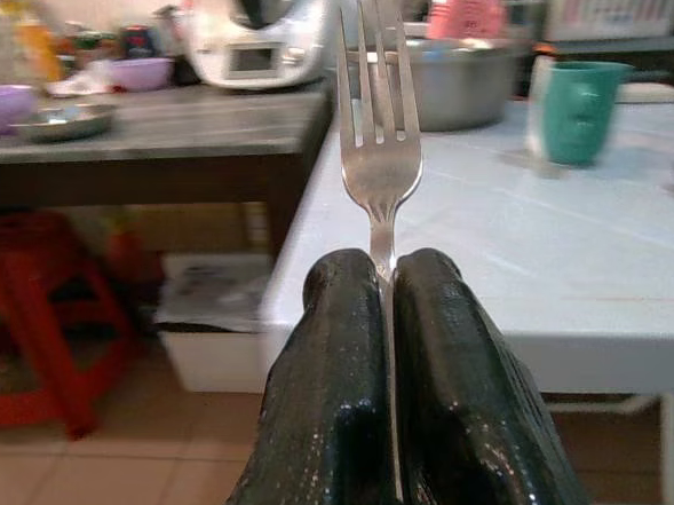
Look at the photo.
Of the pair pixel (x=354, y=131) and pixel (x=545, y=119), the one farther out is pixel (x=545, y=119).
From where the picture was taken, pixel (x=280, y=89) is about 101.8 cm away.
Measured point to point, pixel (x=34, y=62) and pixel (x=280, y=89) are 60.3 cm apart.
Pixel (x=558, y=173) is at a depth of 45.9 cm.
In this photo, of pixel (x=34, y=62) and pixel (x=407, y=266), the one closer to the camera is pixel (x=407, y=266).
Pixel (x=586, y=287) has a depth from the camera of 27.9 cm.
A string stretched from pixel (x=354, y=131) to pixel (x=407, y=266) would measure 5.9 cm.
